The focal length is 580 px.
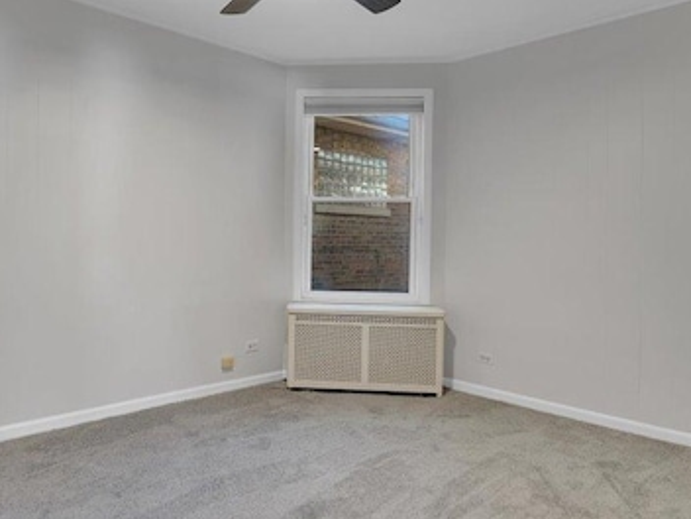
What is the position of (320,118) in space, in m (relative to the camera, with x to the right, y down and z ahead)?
(-0.22, -1.12, 4.57)

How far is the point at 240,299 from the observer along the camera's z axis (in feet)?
13.8

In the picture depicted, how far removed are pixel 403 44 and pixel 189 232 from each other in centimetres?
202

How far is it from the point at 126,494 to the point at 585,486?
208 cm

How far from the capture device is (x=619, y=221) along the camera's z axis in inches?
148

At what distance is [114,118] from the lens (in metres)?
3.37

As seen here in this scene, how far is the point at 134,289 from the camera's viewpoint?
3532 millimetres

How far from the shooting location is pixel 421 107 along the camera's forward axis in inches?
179

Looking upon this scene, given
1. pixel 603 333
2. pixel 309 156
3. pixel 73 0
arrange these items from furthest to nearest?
pixel 309 156
pixel 603 333
pixel 73 0

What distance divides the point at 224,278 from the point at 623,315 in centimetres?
254

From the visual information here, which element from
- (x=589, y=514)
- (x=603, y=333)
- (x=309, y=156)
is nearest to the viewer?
(x=589, y=514)

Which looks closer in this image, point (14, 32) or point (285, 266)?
point (14, 32)

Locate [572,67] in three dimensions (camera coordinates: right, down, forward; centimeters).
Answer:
(144, -125, 392)

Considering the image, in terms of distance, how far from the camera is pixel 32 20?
2956mm

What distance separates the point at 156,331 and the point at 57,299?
2.32 ft

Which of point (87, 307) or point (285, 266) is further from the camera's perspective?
point (285, 266)

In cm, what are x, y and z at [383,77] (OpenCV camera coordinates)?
(27, -141, 449)

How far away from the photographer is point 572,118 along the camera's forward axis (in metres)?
3.94

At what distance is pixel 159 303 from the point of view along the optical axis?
369 cm

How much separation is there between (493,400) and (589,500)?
154 centimetres

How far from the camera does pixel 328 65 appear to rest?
4.48 metres

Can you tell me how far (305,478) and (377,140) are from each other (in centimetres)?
275
